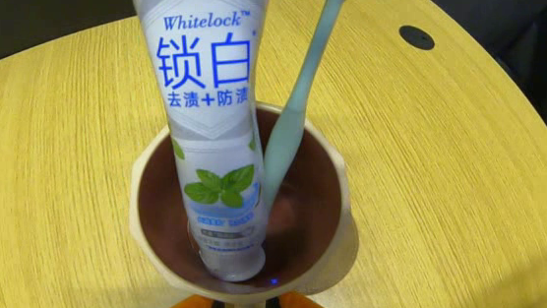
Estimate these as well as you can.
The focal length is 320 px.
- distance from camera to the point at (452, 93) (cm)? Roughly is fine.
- That's 32 cm.
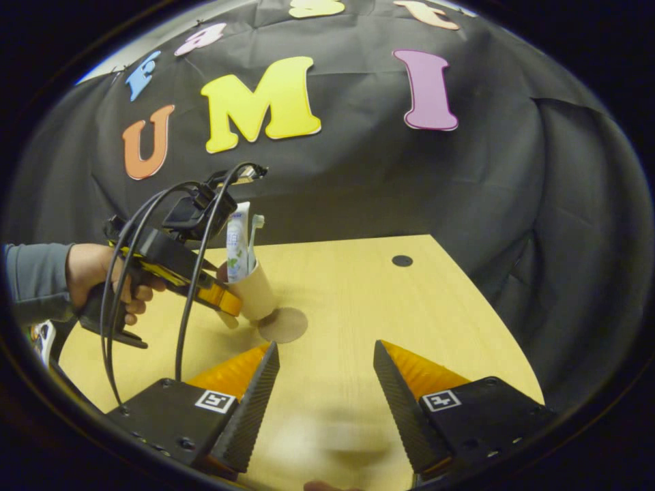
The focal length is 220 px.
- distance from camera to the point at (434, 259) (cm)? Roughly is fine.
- That's 53 cm.
